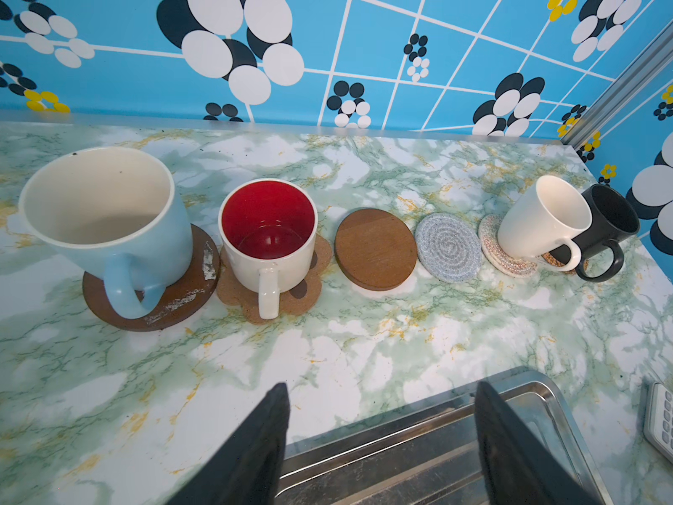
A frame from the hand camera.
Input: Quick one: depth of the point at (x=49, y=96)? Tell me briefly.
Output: The camera is 40.9 cm from the point at (x=49, y=96).
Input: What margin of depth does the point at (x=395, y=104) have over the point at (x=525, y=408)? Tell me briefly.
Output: About 17.9 cm further away.
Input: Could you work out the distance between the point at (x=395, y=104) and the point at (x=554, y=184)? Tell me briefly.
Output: About 28.8 cm apart.
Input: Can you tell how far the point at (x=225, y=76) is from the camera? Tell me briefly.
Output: 41.0 cm from the camera.
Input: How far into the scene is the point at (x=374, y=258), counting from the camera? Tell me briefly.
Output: Maybe 35.9 cm.
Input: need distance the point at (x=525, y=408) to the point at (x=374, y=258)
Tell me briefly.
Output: Around 23.9 cm.
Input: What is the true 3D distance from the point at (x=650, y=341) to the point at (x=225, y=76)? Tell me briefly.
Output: Approximately 73.3 cm.
